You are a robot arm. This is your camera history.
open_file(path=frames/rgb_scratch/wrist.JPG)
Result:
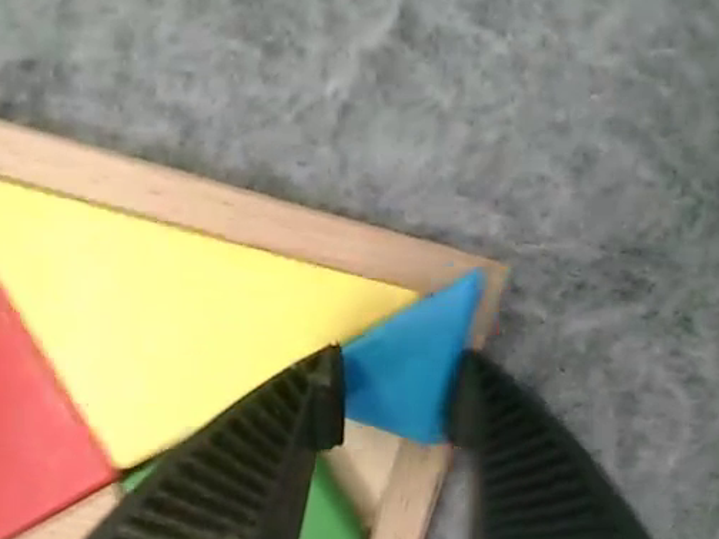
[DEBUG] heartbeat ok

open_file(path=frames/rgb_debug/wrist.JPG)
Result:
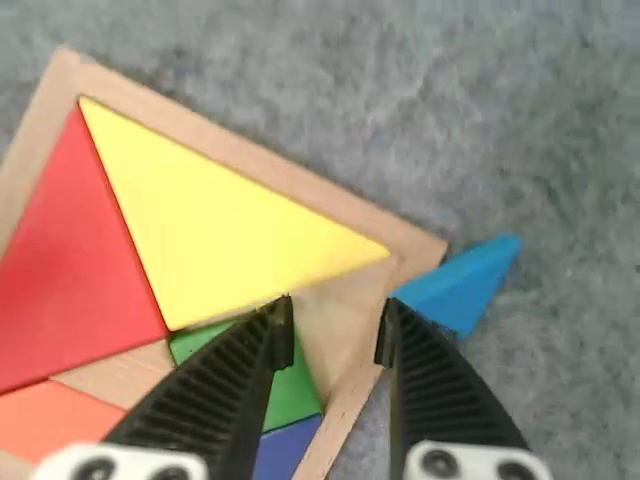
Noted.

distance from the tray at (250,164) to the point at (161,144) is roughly 2.7 cm
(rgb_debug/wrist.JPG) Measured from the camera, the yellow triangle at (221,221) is 13.9 cm away.
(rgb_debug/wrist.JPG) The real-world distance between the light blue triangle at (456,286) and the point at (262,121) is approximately 7.8 cm.
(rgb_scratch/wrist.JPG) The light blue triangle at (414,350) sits 12.6 cm from the camera.
